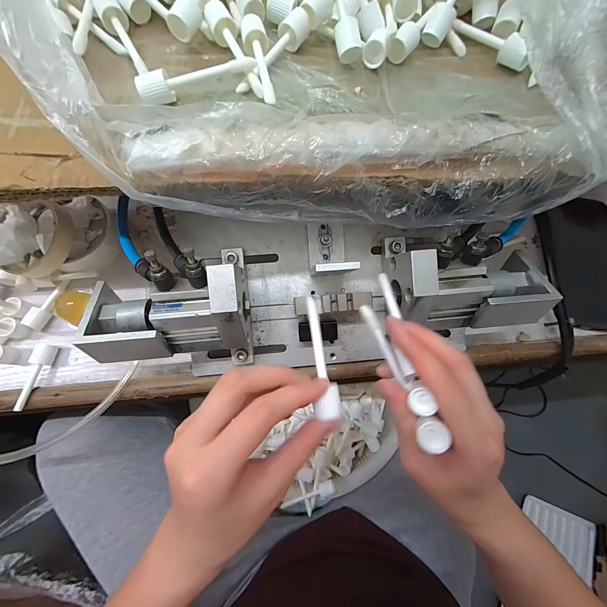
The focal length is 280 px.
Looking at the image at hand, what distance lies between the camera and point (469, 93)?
22.1 centimetres

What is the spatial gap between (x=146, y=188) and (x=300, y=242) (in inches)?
5.52

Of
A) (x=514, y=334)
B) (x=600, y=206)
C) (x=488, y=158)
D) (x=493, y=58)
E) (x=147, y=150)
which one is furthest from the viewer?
(x=600, y=206)

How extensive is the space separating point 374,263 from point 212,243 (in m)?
0.163

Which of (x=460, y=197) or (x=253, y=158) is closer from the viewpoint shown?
(x=253, y=158)

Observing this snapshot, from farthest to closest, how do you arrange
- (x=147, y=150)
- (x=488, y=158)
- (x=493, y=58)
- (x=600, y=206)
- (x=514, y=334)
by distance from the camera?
(x=600, y=206) > (x=514, y=334) > (x=493, y=58) > (x=488, y=158) > (x=147, y=150)

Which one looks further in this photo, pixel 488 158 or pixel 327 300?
pixel 327 300

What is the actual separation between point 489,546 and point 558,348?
0.215 meters

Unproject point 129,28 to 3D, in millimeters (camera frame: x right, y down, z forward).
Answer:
(-140, -221, 225)

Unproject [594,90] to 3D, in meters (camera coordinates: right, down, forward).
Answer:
(0.179, -0.131, 0.173)

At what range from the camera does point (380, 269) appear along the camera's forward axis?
28.4 cm

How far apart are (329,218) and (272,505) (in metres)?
0.196

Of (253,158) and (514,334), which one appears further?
(514,334)

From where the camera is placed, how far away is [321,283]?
0.282m

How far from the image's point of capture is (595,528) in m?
0.912

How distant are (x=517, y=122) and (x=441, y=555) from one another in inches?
18.15

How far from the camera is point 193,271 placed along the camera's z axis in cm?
20.9

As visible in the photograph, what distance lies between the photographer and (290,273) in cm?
28.1

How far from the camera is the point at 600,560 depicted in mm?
888

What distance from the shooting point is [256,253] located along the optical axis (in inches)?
10.89

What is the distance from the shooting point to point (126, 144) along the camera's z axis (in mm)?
167

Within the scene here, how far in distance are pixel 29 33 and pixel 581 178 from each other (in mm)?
341

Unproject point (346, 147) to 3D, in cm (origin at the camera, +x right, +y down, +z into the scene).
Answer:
(2.7, -9.7, 17.6)
